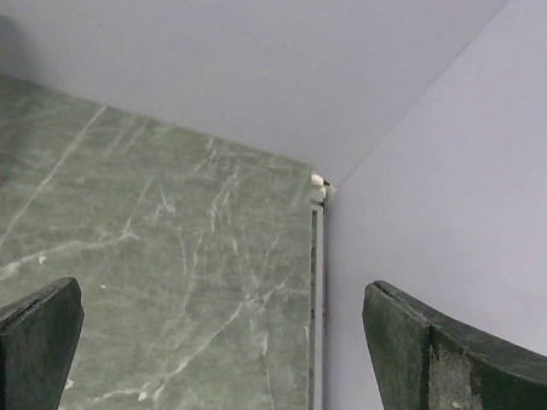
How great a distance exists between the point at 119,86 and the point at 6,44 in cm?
14.7

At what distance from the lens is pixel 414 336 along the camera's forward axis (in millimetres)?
111

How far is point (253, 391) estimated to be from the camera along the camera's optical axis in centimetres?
54.4

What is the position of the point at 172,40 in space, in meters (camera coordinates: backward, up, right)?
(-0.583, 0.200, -0.124)

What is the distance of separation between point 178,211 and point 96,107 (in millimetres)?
197

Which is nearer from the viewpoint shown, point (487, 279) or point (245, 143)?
point (487, 279)

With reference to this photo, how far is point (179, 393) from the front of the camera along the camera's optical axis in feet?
1.68

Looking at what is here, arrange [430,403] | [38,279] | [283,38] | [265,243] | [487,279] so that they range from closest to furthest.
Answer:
[430,403] → [487,279] → [38,279] → [283,38] → [265,243]

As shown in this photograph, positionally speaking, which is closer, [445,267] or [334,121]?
[445,267]

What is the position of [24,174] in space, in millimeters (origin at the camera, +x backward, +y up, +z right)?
(-573, 38, -310)

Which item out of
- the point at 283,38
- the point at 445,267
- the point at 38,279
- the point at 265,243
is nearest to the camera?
the point at 445,267

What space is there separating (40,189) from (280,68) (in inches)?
13.15

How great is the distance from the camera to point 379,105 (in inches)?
25.19

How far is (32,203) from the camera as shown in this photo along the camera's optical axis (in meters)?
0.56

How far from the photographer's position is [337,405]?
0.58 m

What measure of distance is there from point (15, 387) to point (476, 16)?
56.2 centimetres

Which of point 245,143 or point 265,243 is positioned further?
point 245,143

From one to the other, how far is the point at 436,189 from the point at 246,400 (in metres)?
0.32

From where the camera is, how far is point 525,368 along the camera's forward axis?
3.18 inches

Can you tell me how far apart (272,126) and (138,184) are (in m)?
0.21

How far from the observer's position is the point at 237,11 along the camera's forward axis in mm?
547

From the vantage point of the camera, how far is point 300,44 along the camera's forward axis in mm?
576

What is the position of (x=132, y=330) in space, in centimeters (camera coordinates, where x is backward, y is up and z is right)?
(-52.6, -14.4, -16.1)
